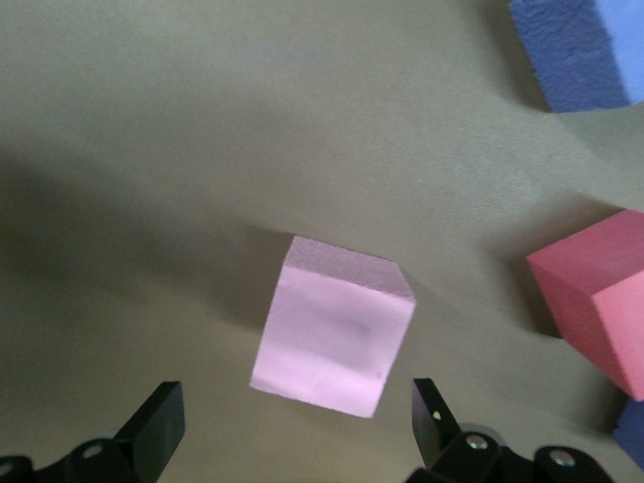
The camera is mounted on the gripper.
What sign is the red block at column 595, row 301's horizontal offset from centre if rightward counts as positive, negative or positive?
positive

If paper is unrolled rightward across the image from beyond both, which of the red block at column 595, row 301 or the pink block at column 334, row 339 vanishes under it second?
the red block

